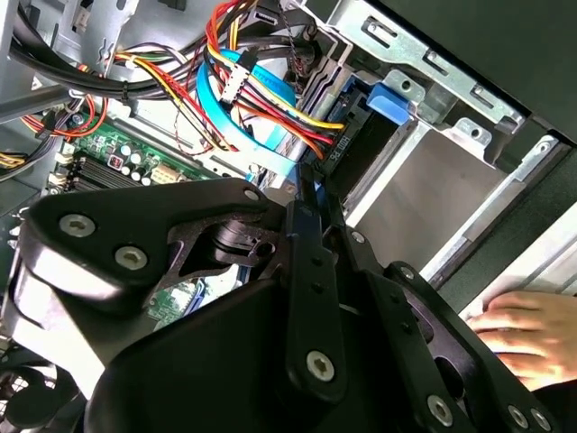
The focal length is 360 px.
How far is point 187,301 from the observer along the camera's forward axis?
1.192 feet

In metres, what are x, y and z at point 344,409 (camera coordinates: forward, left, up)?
(0.067, -0.011, -0.037)

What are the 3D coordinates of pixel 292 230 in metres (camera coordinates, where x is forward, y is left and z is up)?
(0.103, -0.001, -0.005)

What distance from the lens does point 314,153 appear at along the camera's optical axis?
0.516 feet

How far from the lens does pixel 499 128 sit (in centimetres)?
13.9

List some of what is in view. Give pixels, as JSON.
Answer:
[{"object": "flat blue cable", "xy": [208, 101]}]

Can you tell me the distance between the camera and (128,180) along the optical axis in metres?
0.296

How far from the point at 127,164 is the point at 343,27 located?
229 mm

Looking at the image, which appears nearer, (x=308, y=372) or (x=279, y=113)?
(x=308, y=372)

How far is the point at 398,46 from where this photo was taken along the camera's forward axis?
0.120m

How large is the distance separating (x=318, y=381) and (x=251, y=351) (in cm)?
1.5

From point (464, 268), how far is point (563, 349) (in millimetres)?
284

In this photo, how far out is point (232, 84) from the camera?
0.131 m

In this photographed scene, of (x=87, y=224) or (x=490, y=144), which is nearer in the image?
(x=87, y=224)

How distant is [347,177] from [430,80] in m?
0.050

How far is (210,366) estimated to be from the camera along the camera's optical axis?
2.47 inches

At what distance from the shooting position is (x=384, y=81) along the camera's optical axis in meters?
0.135

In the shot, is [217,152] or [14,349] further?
[14,349]
